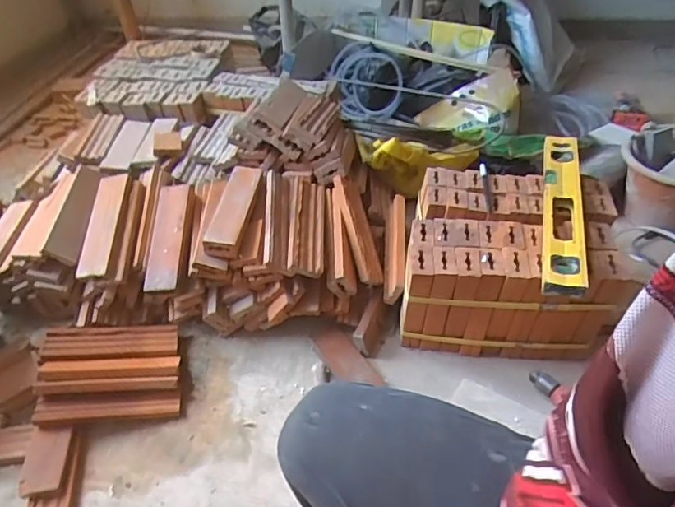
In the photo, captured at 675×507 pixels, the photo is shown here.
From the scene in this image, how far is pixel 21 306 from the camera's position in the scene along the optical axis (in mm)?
1035

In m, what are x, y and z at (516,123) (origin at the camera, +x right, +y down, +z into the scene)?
(0.498, -0.362, 1.382)

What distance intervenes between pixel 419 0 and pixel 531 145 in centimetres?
80.3

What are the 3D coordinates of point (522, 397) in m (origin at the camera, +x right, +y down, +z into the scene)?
(0.326, 0.253, 0.877)

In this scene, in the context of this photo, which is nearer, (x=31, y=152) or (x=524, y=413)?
(x=524, y=413)

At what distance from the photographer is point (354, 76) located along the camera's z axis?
1461 millimetres

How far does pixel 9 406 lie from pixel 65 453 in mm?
169

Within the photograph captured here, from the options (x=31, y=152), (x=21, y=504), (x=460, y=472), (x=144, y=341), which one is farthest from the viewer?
(x=31, y=152)

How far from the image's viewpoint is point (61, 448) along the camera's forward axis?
80.9 centimetres

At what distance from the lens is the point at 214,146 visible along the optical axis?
3.872 feet

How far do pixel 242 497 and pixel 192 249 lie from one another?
0.44 metres

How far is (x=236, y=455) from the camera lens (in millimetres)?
828

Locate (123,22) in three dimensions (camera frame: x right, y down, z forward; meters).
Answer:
(-0.815, -0.880, 1.895)

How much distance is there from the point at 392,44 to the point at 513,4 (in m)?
0.42

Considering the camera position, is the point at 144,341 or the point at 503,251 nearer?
the point at 503,251

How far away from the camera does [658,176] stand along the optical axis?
1.09 m

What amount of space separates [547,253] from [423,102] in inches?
28.52

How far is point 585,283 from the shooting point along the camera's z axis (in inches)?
28.26

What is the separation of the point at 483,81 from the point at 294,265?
2.730 feet

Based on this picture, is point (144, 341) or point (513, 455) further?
point (144, 341)

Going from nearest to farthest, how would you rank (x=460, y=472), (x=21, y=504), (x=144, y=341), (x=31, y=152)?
(x=460, y=472) → (x=21, y=504) → (x=144, y=341) → (x=31, y=152)

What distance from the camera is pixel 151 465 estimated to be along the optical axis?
0.84 meters

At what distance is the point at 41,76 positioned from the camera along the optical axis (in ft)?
5.79
